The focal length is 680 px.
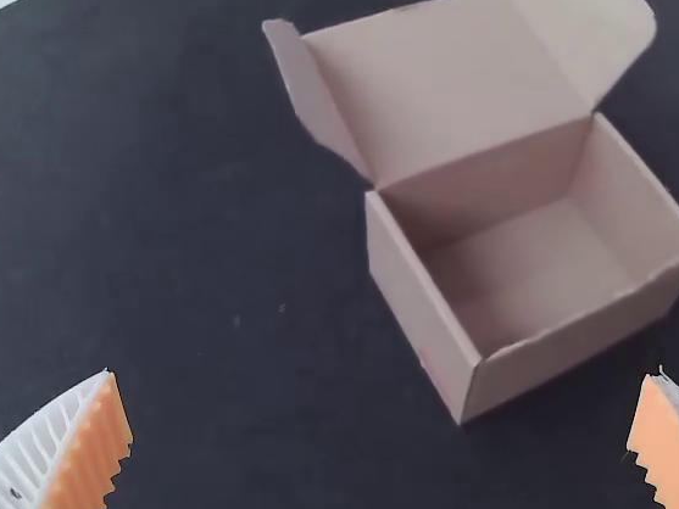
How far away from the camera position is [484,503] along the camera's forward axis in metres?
0.373

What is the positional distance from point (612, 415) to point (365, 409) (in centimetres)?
16.2

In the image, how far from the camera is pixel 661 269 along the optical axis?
355mm

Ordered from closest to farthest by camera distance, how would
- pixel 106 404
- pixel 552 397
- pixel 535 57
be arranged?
1. pixel 106 404
2. pixel 552 397
3. pixel 535 57

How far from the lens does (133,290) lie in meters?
0.473

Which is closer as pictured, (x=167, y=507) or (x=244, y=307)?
(x=167, y=507)

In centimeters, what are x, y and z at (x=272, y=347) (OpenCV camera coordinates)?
(-4.5, 6.1, 44.1)

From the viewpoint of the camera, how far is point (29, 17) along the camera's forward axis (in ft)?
2.367

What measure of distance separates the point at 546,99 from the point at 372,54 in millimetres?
120

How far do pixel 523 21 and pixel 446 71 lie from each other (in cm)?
8.3

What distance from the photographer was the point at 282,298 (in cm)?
46.2

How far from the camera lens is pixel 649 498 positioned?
0.362 meters

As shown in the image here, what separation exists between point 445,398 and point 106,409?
1.030 ft

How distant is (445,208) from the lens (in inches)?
17.34

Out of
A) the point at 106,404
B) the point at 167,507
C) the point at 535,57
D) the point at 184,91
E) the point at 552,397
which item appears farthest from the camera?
the point at 184,91

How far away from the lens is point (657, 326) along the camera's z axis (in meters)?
0.430

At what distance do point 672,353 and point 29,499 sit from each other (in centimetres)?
43.3

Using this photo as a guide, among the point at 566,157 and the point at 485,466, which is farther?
the point at 566,157

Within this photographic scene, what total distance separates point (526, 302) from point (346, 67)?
19.9 cm

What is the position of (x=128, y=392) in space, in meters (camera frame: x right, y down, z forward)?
(-0.144, 0.092, 0.427)

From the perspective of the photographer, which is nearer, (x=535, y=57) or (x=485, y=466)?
(x=485, y=466)

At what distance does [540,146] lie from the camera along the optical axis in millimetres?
429

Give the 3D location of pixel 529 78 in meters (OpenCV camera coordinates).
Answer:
(0.128, -0.121, 0.429)
